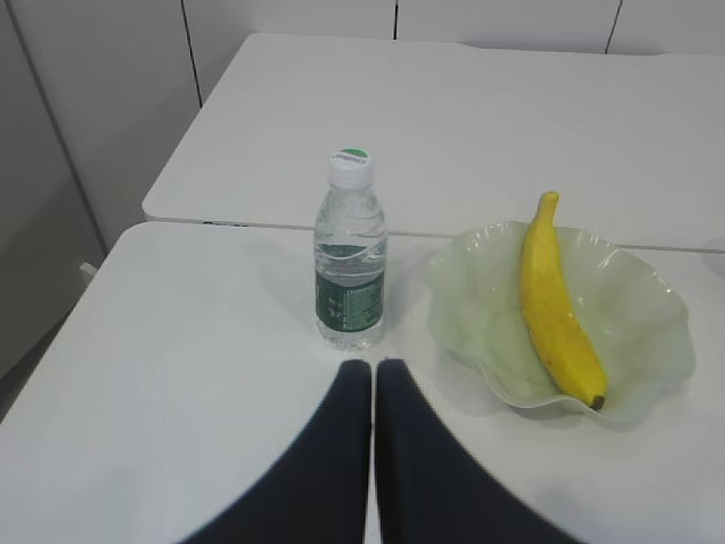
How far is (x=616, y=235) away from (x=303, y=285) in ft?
1.157

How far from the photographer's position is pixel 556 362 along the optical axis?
0.433 meters

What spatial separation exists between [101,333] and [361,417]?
0.460 m

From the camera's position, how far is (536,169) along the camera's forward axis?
72.6 cm

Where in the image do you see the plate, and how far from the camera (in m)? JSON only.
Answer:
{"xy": [662, 340], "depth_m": 0.443}

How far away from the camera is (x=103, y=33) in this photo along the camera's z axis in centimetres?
108.8

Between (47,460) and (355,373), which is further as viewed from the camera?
(47,460)

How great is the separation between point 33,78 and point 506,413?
116.4 centimetres

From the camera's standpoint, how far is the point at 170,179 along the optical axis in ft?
2.238

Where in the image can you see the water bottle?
[350,266]

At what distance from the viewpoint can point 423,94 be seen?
0.889 meters

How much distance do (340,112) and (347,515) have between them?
0.805m

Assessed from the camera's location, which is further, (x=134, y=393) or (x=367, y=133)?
(x=367, y=133)

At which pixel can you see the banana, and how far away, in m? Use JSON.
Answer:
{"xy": [555, 306], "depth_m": 0.477}

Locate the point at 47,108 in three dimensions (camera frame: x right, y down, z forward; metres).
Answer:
(-0.675, -0.310, 1.201)

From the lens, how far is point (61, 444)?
0.407 metres

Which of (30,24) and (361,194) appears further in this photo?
(30,24)

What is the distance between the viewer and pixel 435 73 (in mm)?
956

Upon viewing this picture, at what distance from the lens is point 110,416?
0.426 metres

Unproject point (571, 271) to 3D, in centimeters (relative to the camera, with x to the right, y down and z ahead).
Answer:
(19.5, 1.7, 52.4)
